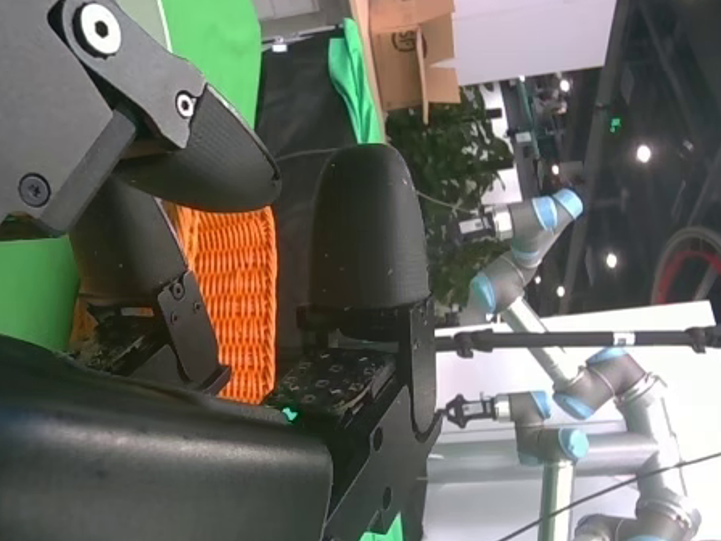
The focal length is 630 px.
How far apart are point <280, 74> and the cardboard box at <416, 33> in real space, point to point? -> Just about 1.34 metres.
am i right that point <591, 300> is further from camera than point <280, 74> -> Yep
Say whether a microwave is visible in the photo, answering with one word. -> No
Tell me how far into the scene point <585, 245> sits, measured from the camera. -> That's 6.26 metres.
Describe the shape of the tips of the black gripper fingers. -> The tips of the black gripper fingers are rounded.
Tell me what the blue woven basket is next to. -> The woven basket is orange, not blue, and it is next to the black gripper fingers.
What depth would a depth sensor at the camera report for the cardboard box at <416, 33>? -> Estimated at 2.57 metres.
